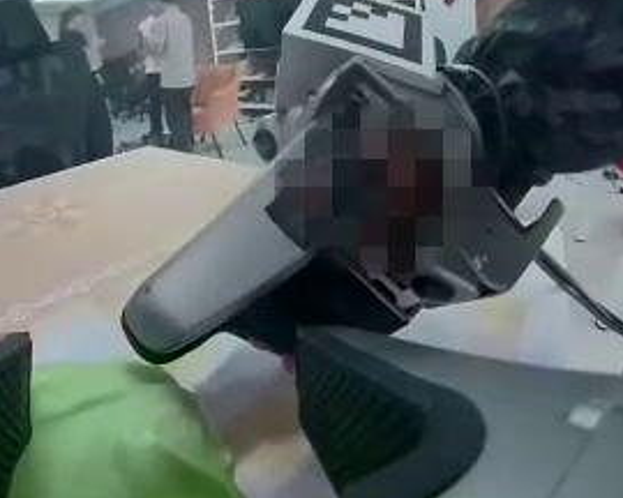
Say how much deeper pixel <245, 376> sits than pixel <213, 277>. Answer in centimetres. Leave out the unit. 7.5
Need the farther of pixel <301, 204> and pixel <107, 65> from the camera. pixel <107, 65>
Can you measure pixel <213, 277> to pixel <132, 220>? Answer in centimetres. Leave out the unit. 25.4
Say how far pixel <254, 388> is from pixel <301, 204>. Answer in centimetres. Leave out the unit. 11.2
Determine whether pixel <421, 97> is located at a distance greater than 6.1 centimeters from the camera. True or false? true
Estimate the camera's range to pixel <132, 220>. Answer in centimetres. Leave out the unit. 31.9
What is the distance between pixel <245, 376> and pixel <421, 97>, measured point to point? Answer in centimetres. Leave out the unit. 15.2
Is pixel <254, 388> nearer than 8 centimeters to the camera or not? True or false? false
